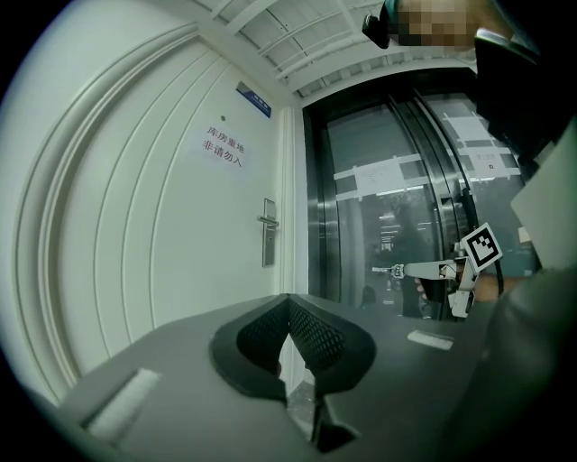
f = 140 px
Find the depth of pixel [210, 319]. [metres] Around 0.064 metres.
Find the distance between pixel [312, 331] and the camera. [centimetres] Its depth is about 7.4 centimetres.
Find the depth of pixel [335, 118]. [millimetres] About 1090 millimetres from the camera.
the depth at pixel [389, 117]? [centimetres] Its depth is about 77.8 centimetres.
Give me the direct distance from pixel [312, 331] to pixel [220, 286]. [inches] About 18.5 inches.
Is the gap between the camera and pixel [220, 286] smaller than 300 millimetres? no
